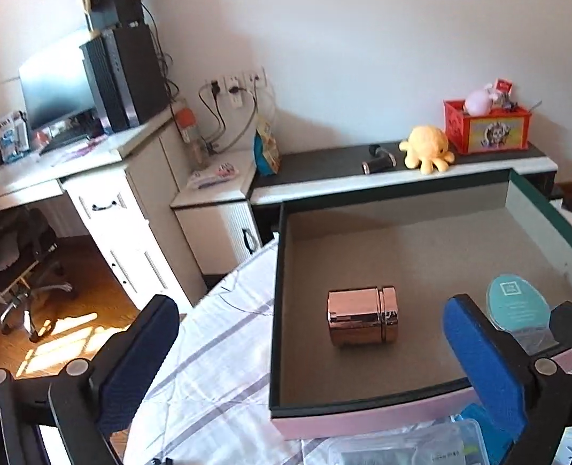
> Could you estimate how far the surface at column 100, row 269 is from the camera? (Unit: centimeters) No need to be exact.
165 centimeters.
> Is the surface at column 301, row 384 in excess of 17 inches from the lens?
No.
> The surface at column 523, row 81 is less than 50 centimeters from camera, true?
No.
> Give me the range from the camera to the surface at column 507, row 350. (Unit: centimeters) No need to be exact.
7 centimeters.
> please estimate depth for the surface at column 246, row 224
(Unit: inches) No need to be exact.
46 inches.
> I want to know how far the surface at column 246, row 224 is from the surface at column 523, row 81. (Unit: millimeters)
1352 millimeters.
